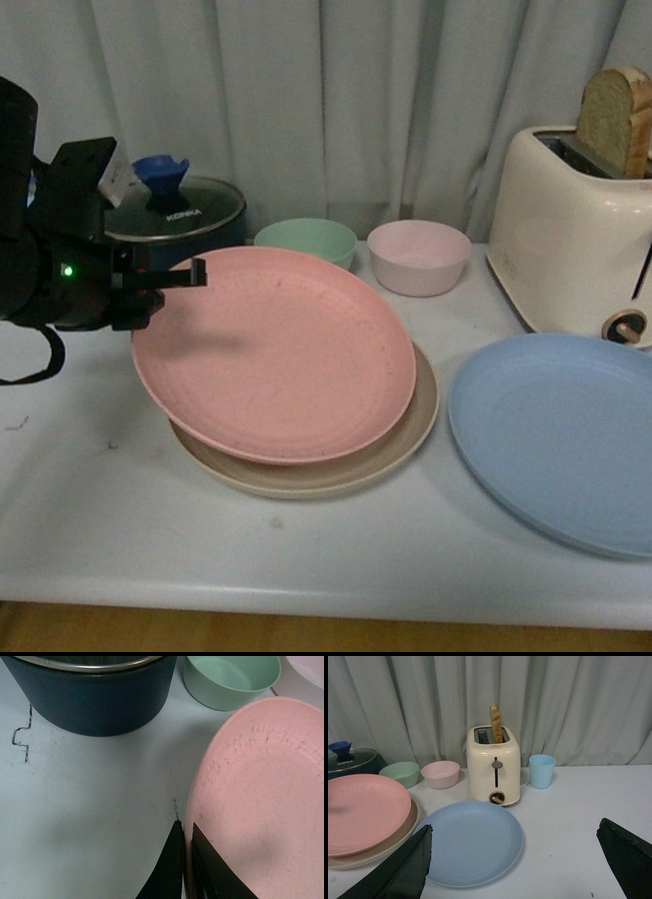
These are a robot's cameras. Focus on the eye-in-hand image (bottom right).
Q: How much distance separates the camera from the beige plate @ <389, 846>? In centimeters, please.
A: 40.4 centimeters
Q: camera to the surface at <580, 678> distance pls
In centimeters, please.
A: 55.9 centimeters
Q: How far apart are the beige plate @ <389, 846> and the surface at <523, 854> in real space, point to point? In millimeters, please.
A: 269 millimeters
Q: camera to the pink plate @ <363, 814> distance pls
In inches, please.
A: 18.9 inches
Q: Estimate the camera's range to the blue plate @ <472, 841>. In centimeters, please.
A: 42.4 centimeters
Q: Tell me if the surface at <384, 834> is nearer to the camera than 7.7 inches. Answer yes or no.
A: No
